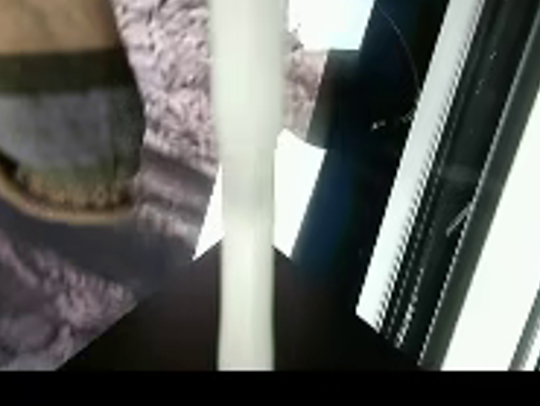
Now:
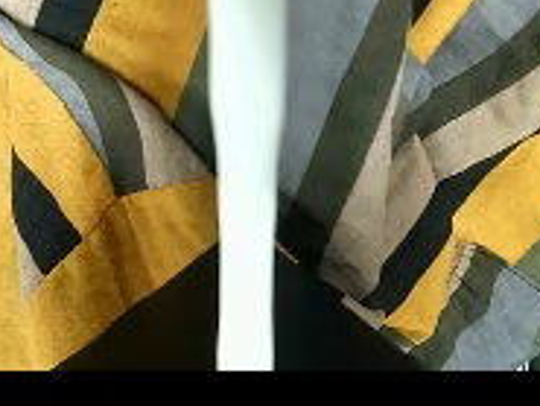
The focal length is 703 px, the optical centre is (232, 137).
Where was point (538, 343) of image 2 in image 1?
out of view
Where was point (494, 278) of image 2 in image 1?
out of view
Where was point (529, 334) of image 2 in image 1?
out of view
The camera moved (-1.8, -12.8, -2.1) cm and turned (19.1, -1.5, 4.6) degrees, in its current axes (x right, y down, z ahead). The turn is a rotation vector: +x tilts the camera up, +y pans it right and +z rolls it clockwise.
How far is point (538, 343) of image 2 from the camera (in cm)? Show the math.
Same point in image 1: out of view, so can't triangulate
Depth by eye ≈ 26.1 cm
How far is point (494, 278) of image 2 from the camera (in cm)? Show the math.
Same point in image 1: out of view, so can't triangulate
Depth by eye ≈ 26.1 cm
